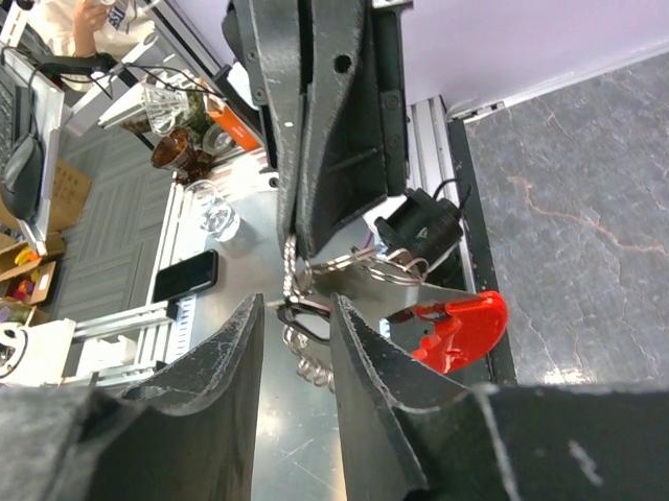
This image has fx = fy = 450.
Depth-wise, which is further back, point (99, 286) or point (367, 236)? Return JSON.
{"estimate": "point (99, 286)"}

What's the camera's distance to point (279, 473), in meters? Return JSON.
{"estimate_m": 0.575}

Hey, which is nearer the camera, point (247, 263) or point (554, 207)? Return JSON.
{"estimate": "point (554, 207)"}

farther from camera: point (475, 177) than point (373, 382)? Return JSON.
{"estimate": true}

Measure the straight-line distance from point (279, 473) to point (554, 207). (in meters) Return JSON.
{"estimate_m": 0.489}

